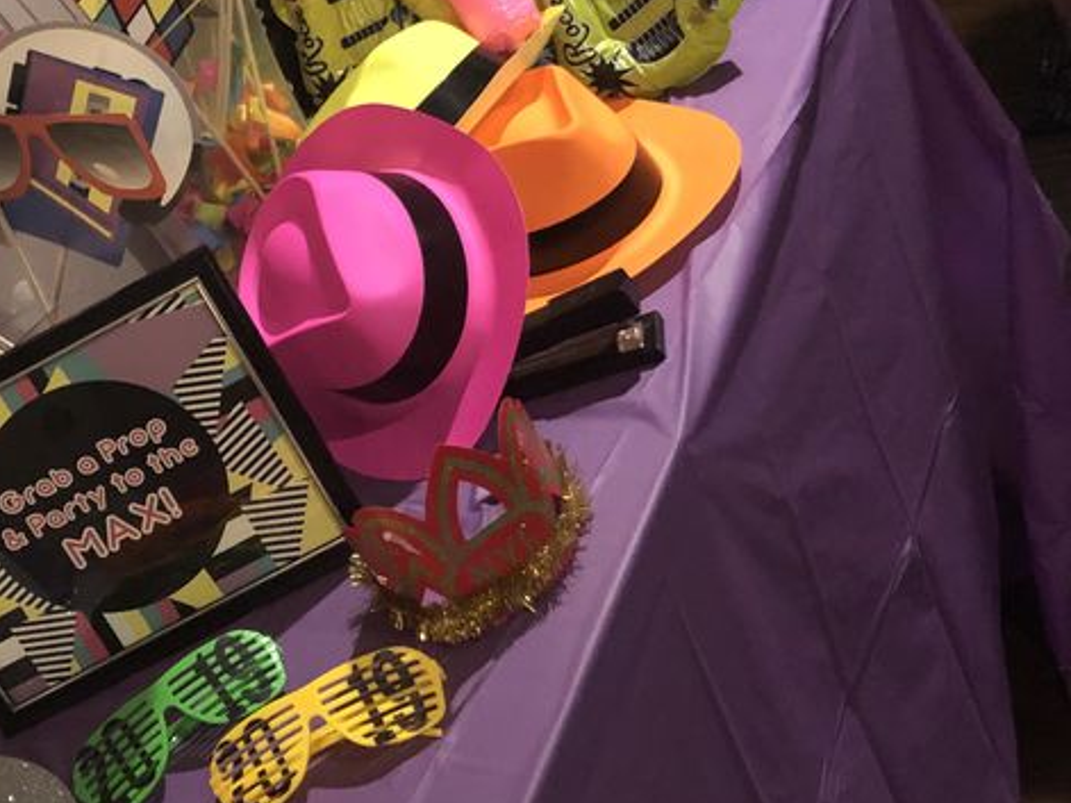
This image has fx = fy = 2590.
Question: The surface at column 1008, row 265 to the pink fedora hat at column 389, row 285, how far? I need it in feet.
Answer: 2.2 feet.

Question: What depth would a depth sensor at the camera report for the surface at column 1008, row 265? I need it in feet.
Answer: 6.9 feet.

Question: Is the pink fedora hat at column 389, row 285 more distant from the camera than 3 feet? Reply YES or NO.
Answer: YES.

